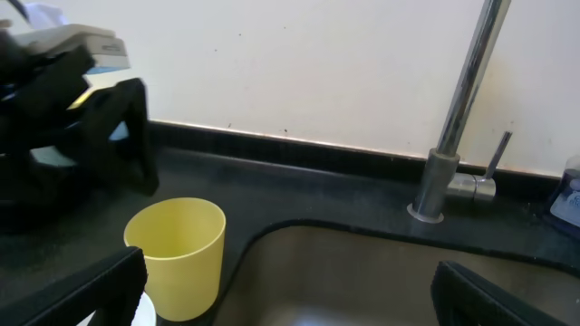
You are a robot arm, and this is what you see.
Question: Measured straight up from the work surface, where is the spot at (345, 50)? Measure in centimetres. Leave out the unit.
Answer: 19.5

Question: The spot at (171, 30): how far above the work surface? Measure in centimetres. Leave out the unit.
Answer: 20.1

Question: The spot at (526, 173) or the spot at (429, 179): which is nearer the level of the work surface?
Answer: spot at (526, 173)

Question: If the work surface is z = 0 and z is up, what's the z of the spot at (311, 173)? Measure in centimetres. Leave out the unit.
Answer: 0.0

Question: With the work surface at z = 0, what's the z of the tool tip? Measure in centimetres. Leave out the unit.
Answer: 17.0

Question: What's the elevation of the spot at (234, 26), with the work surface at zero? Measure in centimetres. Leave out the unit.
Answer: 21.6

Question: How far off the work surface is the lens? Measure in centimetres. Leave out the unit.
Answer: 24.6

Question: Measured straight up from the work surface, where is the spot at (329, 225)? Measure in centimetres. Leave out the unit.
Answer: 0.0

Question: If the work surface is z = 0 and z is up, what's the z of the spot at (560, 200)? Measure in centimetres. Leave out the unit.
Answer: 2.9

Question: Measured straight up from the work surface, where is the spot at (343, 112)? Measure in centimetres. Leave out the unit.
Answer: 10.1

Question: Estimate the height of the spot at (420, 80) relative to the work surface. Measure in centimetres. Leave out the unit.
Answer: 16.3

